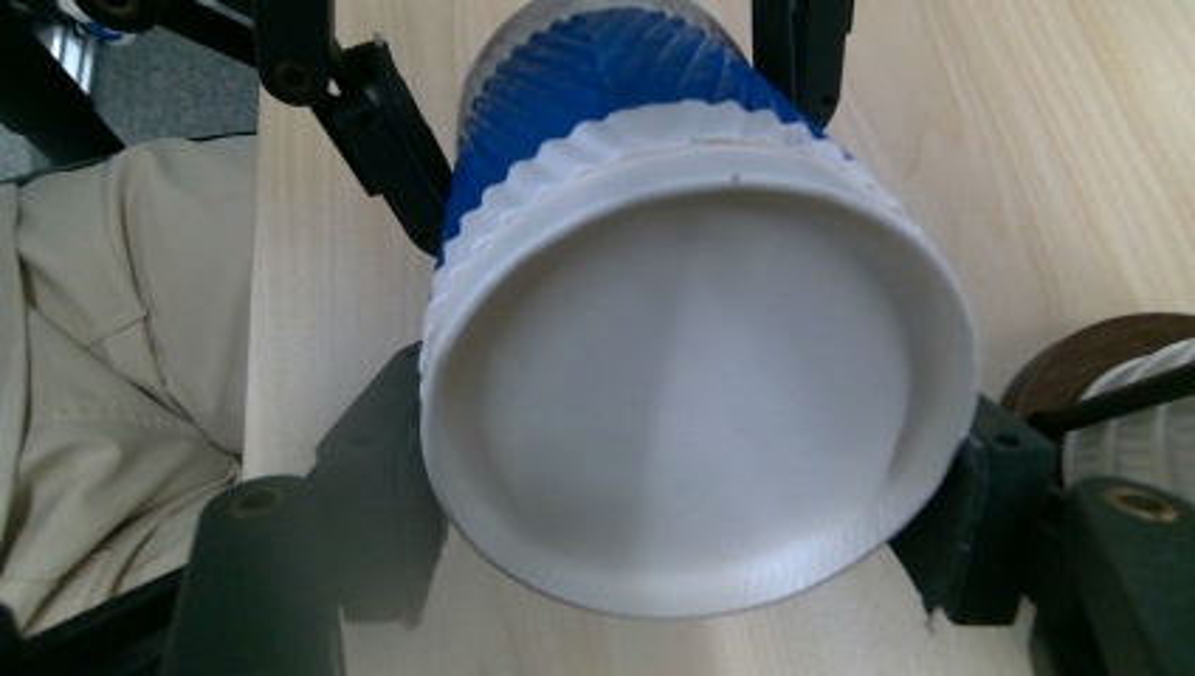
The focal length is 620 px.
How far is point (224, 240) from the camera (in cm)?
30.9
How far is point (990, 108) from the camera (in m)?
0.223
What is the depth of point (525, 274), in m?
0.061
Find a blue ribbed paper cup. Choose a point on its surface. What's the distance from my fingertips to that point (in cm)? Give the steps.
Where the fingertips would meet: pixel (644, 372), depth: about 11.2 cm
Blue ribbed paper cup: pixel (700, 367), depth: about 6.9 cm
Ahead = object depth - fingertip depth = 6.9 - 11.2 = -4.3 cm
Right of the fingertips: about 0.3 cm
Down from the fingertips: about -0.3 cm
Straight-line distance = sqrt(ahead^2 + right^2 + down^2) = sqrt((-4.3)^2 + 0.3^2 + (-0.3)^2) = 4.3 cm
